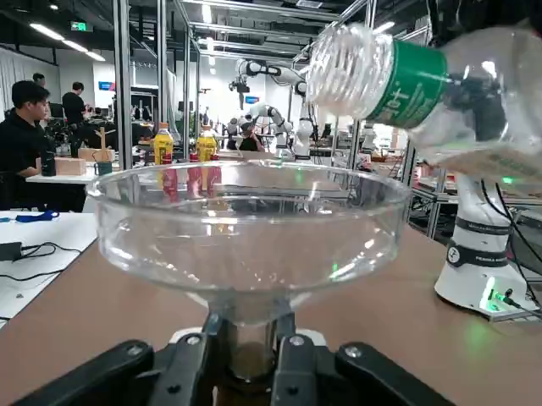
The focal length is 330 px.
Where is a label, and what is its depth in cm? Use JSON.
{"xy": [418, 78], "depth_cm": 19.6}
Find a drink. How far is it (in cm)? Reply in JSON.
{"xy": [466, 96], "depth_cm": 19.8}
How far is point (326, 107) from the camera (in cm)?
22.2
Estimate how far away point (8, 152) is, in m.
1.825
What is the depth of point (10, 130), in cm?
186.1
